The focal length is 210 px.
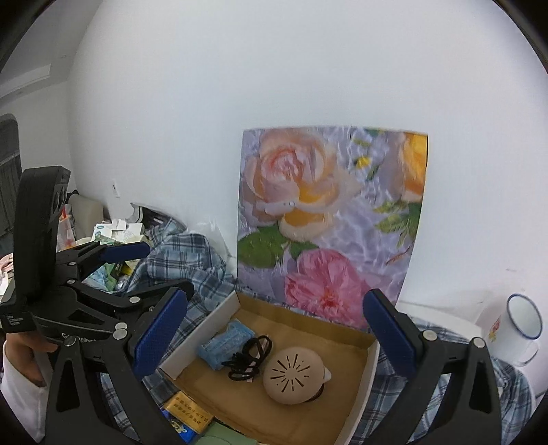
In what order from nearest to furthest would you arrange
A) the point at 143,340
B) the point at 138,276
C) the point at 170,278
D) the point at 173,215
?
the point at 143,340 → the point at 138,276 → the point at 170,278 → the point at 173,215

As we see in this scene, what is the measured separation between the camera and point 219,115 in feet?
1.198

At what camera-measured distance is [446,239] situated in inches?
9.72

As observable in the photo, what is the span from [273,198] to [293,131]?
0.109 metres

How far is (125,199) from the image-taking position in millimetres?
766

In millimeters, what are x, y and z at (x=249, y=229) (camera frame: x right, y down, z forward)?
(-42, 1, 373)

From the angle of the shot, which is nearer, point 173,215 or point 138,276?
point 138,276

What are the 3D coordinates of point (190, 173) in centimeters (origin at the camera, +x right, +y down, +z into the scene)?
(-20.0, -13.4, 46.9)

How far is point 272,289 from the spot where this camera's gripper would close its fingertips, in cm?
25.1

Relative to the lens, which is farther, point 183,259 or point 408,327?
point 183,259

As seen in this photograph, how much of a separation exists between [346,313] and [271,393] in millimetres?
167

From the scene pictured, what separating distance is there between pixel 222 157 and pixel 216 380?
0.394 metres

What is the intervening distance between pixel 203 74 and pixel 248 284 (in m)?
0.452

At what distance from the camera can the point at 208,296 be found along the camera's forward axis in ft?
1.137

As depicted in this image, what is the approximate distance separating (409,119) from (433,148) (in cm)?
5.1

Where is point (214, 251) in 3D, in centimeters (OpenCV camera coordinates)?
(-13.2, 5.0, 45.5)

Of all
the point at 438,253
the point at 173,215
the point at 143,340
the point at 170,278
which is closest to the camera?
the point at 143,340

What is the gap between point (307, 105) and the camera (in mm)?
280

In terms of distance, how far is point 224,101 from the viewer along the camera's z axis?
13.64 inches

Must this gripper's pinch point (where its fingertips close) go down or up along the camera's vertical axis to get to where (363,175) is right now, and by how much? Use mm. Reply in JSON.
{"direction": "up", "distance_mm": 106}

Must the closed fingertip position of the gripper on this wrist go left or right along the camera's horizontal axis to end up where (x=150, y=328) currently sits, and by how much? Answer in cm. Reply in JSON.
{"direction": "left", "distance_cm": 5.2}

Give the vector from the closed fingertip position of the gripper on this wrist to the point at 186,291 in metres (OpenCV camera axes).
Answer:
(-0.064, 0.008, 0.007)

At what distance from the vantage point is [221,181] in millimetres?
429

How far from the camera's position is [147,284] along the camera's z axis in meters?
0.366

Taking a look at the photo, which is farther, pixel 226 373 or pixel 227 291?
pixel 227 291

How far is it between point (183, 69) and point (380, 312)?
1.844ft

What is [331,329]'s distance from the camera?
10.47 inches
